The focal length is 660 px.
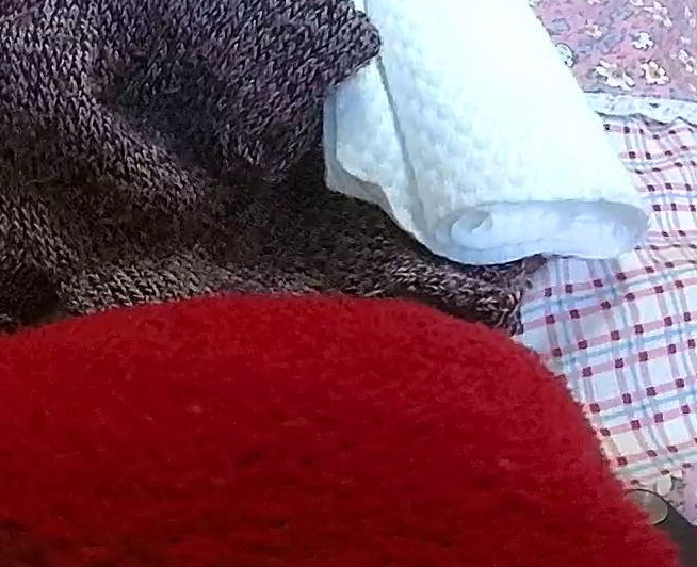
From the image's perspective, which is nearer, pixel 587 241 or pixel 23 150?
pixel 23 150

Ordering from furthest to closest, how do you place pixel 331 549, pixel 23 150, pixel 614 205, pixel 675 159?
pixel 675 159, pixel 614 205, pixel 23 150, pixel 331 549

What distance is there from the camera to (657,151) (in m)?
0.153

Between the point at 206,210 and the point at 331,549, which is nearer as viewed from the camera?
the point at 331,549

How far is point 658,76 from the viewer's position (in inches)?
6.85

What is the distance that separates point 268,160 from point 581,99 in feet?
0.229

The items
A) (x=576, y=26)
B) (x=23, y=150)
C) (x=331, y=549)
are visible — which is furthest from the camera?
(x=576, y=26)

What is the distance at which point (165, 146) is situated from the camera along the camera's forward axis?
104 mm

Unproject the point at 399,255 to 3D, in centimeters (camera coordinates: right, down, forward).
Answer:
(0.8, -0.4, 10.3)

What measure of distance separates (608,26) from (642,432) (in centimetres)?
12.8

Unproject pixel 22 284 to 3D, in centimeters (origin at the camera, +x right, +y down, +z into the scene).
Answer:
(-5.1, 0.1, 9.5)

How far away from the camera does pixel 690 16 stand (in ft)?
0.704

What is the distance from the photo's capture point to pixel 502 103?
0.116 m

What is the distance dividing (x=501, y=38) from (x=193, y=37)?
65 mm

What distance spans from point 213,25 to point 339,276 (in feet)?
0.148

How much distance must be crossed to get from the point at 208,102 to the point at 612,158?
0.256ft

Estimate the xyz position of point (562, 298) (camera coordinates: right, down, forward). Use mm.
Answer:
(41, 4, 122)

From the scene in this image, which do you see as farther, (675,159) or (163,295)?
(675,159)

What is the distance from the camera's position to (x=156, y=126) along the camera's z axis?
4.12 inches

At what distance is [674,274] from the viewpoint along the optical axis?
129mm

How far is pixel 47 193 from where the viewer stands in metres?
0.096

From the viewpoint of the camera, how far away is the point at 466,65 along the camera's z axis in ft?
0.387
